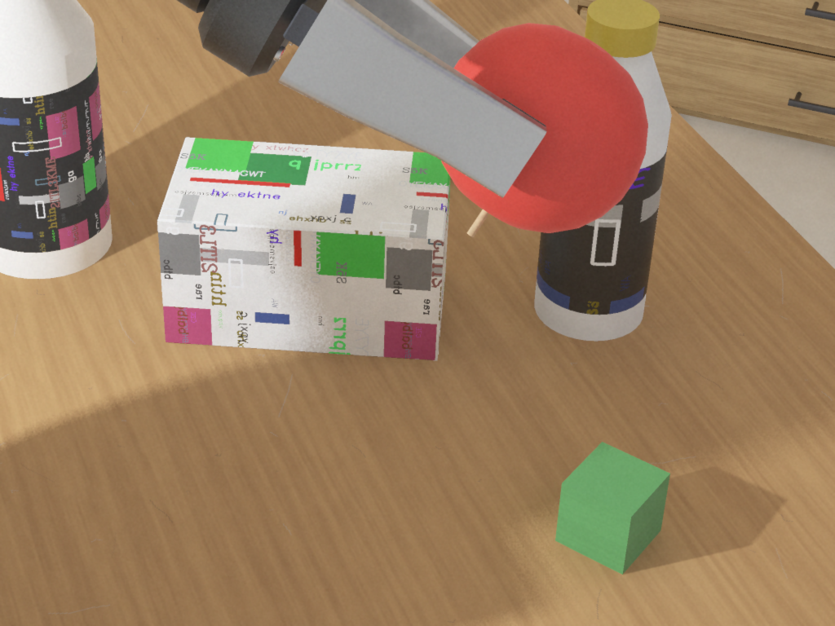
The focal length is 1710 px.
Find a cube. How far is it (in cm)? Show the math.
Location: (611, 507)
Opposite edges: (586, 556), (636, 457)
Size in the image = √((636 - 586)² + (556 - 457)²) = 111 px
True size ≈ 4.3 cm
Distance from the camera = focal length · true size / size in the image = 1710 · 4.3 / 111 = 66.2 cm
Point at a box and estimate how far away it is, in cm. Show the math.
Location: (305, 249)
Opposite edges: (158, 238), (445, 257)
Size in the image = √((445 - 158)² + (257 - 238)²) = 288 px
True size ≈ 12.4 cm
Distance from the camera = focal length · true size / size in the image = 1710 · 12.4 / 288 = 73.6 cm
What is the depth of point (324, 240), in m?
0.730
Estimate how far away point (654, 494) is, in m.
0.658
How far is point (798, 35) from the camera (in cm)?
250.0
